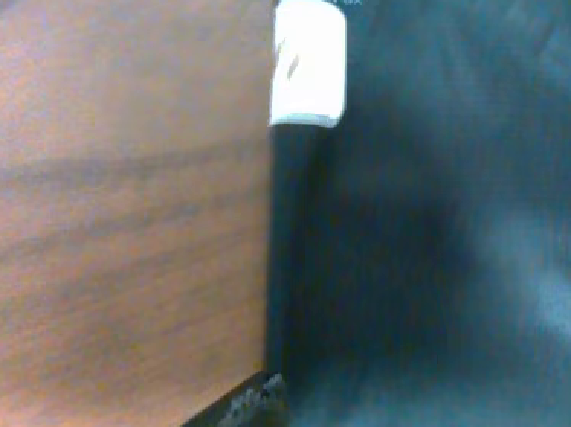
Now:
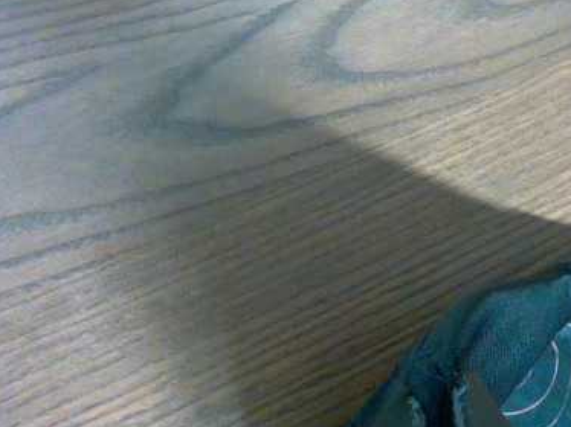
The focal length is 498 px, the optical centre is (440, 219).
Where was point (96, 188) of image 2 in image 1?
[176, 128]
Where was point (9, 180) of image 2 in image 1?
[31, 106]
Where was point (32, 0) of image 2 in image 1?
out of view
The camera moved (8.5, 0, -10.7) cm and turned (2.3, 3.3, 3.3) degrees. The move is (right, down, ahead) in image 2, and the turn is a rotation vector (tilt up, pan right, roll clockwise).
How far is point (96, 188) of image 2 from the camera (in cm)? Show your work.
In image 1: (176, 128)
Lens distortion: small
With the camera's turn undone = (176, 128) rotated by (-2.3, -3.3, -3.3) degrees = (135, 162)
Parallax in x = 135 − 96 = 39 px
Pixels from centre = 135 − 440 = -305 px
Depth = (focal length × move right − pixels from centre × move ahead) ÷ parallax = (498 × 8.5 − (-305) × (-10.7)) ÷ 39 = (4233 − 3263.5) ÷ 39 = 969.5 ÷ 39 = 24.9 cm
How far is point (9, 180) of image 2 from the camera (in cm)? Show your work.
In image 1: (31, 106)
Lens distortion: too large to triangulate
Estimated depth ≈ 23.3 cm
